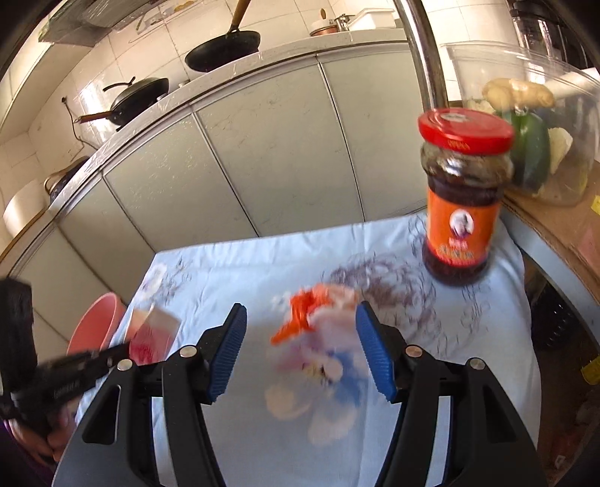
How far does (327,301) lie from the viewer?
163mm

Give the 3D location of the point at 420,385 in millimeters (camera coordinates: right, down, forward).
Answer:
(38, 44, 56)

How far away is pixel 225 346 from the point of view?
0.08 meters

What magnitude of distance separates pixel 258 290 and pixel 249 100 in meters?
0.56

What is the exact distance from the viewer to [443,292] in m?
0.17

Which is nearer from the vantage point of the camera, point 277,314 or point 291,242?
point 277,314

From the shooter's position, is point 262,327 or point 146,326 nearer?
point 146,326

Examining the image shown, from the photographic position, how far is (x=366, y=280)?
0.678 feet

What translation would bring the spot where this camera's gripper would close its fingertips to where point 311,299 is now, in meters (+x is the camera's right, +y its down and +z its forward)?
(0.007, 0.002, 0.039)

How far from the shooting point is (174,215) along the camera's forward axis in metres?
0.70

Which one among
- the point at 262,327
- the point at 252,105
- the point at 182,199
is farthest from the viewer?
the point at 182,199

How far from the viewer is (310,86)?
0.56m

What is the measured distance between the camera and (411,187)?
0.84 meters

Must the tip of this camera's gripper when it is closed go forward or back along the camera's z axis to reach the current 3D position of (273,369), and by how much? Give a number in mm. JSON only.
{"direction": "forward", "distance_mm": 45}

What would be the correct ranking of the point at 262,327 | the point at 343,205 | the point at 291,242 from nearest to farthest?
the point at 262,327
the point at 291,242
the point at 343,205

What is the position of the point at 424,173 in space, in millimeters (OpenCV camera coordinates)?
(503, -299, 812)

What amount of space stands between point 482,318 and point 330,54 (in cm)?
72.6

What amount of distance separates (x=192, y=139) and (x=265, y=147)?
225 mm

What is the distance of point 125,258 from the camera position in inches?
29.03

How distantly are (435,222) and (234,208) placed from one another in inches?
26.94

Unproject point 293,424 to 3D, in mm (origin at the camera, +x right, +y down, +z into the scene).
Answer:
(-6, 131, 134)

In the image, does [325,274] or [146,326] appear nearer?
[146,326]

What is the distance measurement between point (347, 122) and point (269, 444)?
770 mm

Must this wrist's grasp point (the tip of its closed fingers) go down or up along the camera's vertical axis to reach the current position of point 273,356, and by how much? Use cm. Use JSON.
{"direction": "down", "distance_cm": 5.9}

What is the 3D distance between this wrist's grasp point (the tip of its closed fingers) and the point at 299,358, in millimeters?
72

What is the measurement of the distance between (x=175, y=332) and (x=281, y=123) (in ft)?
2.04

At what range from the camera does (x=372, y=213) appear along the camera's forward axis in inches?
34.43
